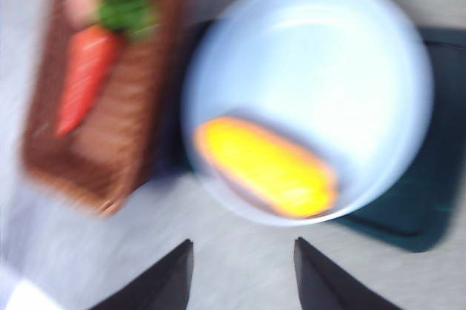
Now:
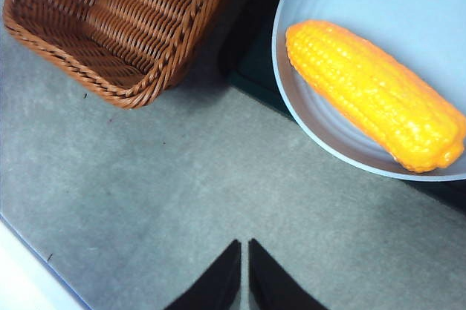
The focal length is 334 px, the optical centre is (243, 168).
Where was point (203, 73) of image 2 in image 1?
[163, 166]
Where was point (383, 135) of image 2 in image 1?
[276, 196]
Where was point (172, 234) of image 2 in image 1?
hidden
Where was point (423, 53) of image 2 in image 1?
[304, 117]
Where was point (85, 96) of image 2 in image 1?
hidden
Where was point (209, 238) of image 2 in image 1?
[196, 293]
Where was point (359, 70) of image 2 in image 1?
[249, 153]
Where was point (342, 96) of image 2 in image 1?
[245, 173]
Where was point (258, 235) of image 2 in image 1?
[228, 283]
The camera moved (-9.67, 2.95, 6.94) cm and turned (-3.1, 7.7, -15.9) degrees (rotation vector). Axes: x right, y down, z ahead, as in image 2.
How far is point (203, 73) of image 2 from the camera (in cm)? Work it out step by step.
Same point in image 1: (163, 166)
Lens distortion: small
Corrected for the turn = (163, 166) rotated by (3.1, -7.7, 15.9) degrees = (120, 118)
Shift in x = 120 − 203 = -83 px
Pixels from centre = 120 − 243 = -123 px
Depth = (focal length × move right − pixels from centre × move ahead) / shift = (334 × (-9.67) − (-123) × 6.94) / (-83) = (-3229.78 − (-853.62)) / (-83) = -2376.16 / (-83) = 28.6 cm
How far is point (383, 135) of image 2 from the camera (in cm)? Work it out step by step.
Same point in image 1: (276, 196)
Lens distortion: small
Corrected for the turn = (276, 196) rotated by (3.1, -7.7, 15.9) degrees = (225, 180)
Shift in x = 225 − 383 = -158 px
Pixels from centre = 225 − 243 = -18 px
Depth = (focal length × move right − pixels from centre × move ahead) / shift = (334 × (-9.67) − (-18) × 6.94) / (-158) = (-3229.78 − (-124.92)) / (-158) = -3104.86 / (-158) = 19.7 cm
